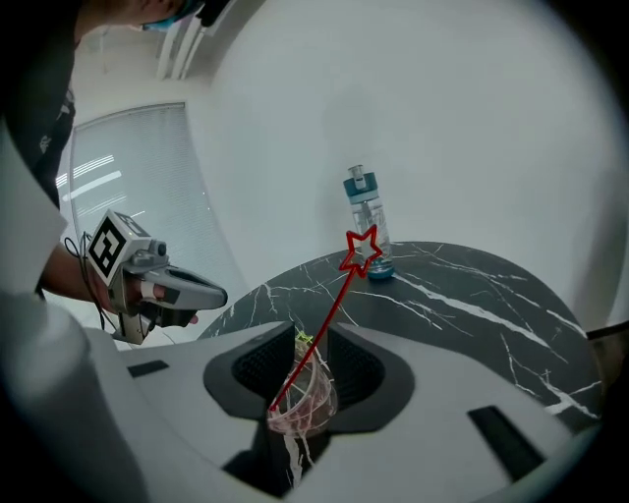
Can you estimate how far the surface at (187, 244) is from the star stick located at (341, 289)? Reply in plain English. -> The actual distance between the star stick located at (341, 289) and the surface at (187, 244) is close to 1163 mm.
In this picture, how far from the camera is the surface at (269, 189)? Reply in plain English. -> The distance from the camera to the surface at (269, 189) is 795 mm.
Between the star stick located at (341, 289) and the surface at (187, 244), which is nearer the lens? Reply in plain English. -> Looking at the surface at (187, 244) and the star stick located at (341, 289), the camera sits closer to the star stick located at (341, 289).
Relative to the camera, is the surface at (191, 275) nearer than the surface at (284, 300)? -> Yes.
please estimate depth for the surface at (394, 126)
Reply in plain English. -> Seen from the camera, the surface at (394, 126) lies at a depth of 411 mm.
